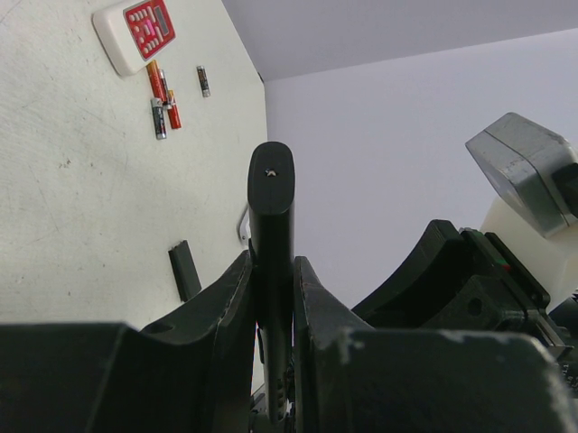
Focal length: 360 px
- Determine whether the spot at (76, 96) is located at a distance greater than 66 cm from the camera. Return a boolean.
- False
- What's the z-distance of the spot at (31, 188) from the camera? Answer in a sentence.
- The depth is 22.2 cm.
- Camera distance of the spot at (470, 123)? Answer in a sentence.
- That's 83.9 cm.
